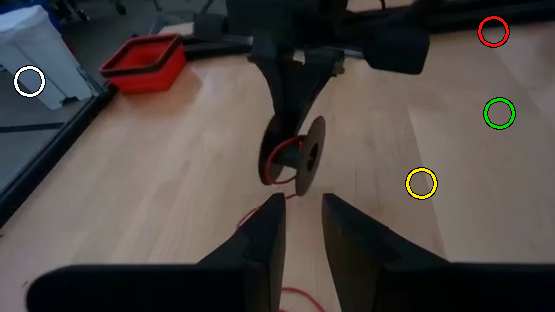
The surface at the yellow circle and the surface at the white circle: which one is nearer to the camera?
The surface at the yellow circle.
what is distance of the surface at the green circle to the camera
Approximately 30.6 cm.
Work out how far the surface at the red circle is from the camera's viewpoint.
Approximately 41.3 cm.
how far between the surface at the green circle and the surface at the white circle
Approximately 263.9 cm.
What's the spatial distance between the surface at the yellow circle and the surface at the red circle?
Approximately 31.7 cm.
